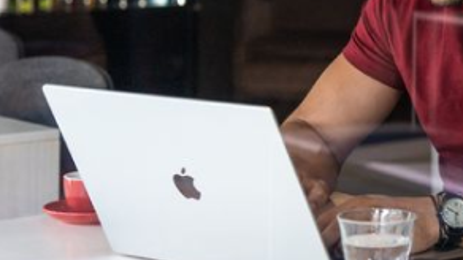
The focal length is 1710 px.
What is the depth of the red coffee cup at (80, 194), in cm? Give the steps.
Edge pixels: (67, 172), (82, 212)
Real size ≈ 6.0 cm
Size in pixels = sqrt((82 - 67)^2 + (212 - 172)^2) = 43 px
Distance from the camera = focal length * real size / size in pixels = 1710 * 6.0 / 43 = 238.6 cm
